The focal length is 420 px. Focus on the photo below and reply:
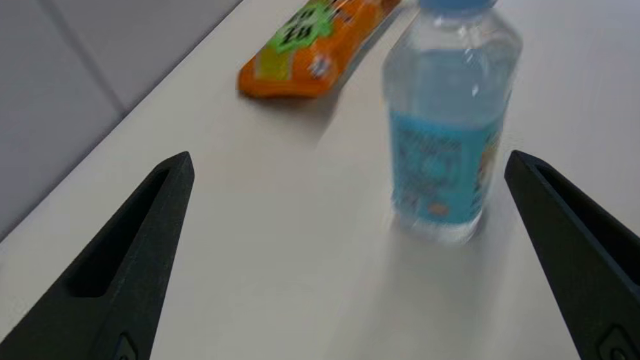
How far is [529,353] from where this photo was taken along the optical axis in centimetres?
22.2

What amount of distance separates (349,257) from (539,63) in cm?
25.2

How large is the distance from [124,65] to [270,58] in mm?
157

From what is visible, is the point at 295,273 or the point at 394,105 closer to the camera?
the point at 394,105

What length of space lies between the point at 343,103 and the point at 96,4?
0.799ft

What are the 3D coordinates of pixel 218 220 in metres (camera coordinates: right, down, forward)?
(-0.079, 0.031, 0.322)

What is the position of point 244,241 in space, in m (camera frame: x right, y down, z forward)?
(-0.056, 0.045, 0.305)

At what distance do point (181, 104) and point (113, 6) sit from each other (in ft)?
0.354

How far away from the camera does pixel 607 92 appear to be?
0.332m

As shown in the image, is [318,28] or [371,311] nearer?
[371,311]

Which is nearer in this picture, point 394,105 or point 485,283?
point 394,105

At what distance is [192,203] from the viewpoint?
1.112ft

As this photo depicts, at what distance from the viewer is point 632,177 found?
0.279 m

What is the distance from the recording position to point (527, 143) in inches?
12.36

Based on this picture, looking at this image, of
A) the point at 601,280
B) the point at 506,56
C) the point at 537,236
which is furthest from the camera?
the point at 506,56

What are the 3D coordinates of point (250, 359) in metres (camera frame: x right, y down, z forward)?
(-0.042, 0.108, 0.249)

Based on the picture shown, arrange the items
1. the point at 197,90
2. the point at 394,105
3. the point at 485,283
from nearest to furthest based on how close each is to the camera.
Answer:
the point at 394,105 → the point at 485,283 → the point at 197,90

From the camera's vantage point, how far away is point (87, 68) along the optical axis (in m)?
0.386

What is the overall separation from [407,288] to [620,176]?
0.168 metres

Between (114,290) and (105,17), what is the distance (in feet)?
1.298

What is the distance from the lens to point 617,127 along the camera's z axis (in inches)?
12.11

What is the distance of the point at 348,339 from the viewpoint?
24.6 centimetres

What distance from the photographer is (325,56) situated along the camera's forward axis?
1.195ft
